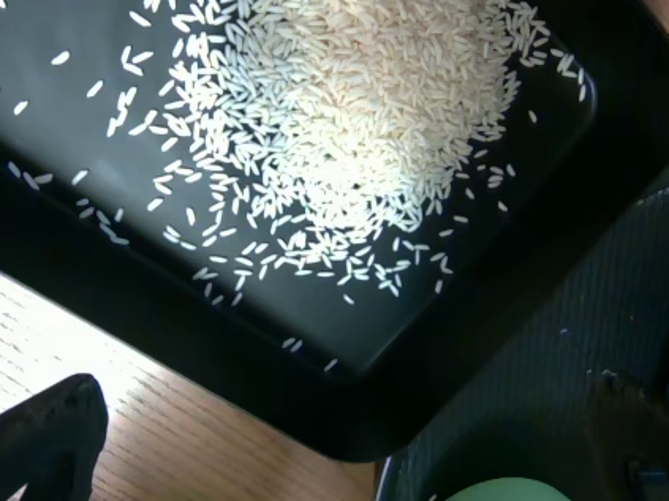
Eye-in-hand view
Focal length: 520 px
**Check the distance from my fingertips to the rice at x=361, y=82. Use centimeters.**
12.5

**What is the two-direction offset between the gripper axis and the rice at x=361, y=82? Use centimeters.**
right by 0.5, up by 3.4

